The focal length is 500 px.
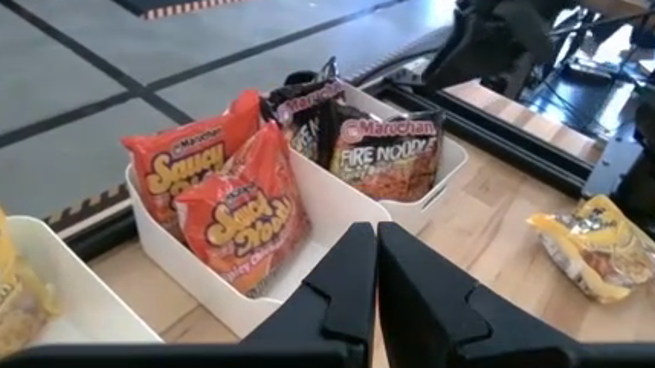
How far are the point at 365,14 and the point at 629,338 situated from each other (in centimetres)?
349.6

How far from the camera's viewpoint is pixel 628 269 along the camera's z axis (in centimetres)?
49.2

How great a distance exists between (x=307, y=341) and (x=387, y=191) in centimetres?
45.9

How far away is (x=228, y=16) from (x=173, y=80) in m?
0.947

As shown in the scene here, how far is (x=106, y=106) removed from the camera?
2.107 meters

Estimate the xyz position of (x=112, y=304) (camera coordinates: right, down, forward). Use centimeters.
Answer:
(-13.6, 7.6, 31.6)

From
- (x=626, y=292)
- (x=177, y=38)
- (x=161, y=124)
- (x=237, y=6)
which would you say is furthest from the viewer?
(x=237, y=6)

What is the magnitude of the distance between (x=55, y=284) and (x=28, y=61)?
2.336 meters

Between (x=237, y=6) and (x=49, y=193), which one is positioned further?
(x=237, y=6)

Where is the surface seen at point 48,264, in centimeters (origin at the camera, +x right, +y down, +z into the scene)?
(-20.2, 5.8, 35.9)

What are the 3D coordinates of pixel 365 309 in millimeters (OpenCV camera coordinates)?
(5, 17, 68)

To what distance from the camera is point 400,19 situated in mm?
3720

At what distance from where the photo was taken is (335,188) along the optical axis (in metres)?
0.451

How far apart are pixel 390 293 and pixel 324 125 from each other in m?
0.436

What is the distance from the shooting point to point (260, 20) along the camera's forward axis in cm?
316.6

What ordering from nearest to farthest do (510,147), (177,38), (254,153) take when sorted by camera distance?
1. (254,153)
2. (510,147)
3. (177,38)

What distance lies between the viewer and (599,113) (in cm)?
261.4

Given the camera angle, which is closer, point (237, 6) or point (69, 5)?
point (69, 5)

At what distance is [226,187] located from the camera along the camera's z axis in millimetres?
387

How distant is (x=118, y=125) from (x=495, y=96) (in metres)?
1.653

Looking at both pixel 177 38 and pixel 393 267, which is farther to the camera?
pixel 177 38

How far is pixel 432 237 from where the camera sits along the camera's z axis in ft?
1.748

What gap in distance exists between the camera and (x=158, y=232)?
397 millimetres
